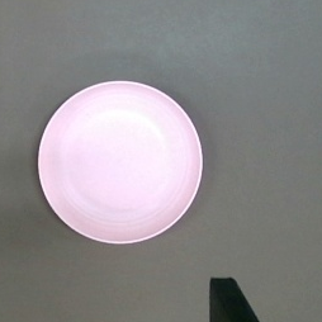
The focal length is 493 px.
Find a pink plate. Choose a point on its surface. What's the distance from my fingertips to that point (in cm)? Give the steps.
Where the fingertips would meet: pixel (66, 288), depth ≈ 16.4 cm
Pink plate: pixel (121, 164), depth ≈ 60.2 cm
Ahead = object depth − fingertip depth = 60.2 − 16.4 = 43.8 cm
Right of the fingertips ≈ 3.9 cm
Down from the fingertips ≈ 0.7 cm
Distance = √(ahead² + right² + down²) = √(43.8² + 3.9² + 0.7²) = 44.0 cm
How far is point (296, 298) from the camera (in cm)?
61.9
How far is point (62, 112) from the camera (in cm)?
58.7
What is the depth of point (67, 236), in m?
0.616
